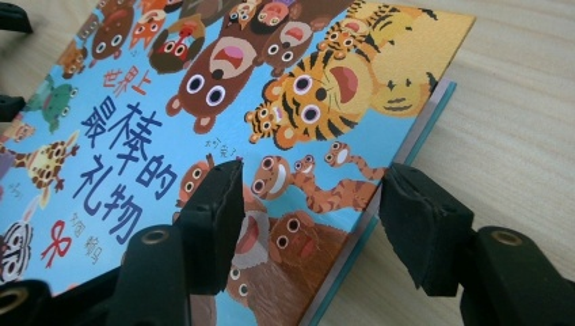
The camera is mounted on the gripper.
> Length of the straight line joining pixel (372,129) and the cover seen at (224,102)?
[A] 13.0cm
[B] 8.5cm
B
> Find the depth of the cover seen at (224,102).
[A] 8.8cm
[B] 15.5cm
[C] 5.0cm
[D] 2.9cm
B
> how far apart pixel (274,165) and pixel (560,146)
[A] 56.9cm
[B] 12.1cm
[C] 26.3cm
B
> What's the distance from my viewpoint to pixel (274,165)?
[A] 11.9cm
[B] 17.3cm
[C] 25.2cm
A
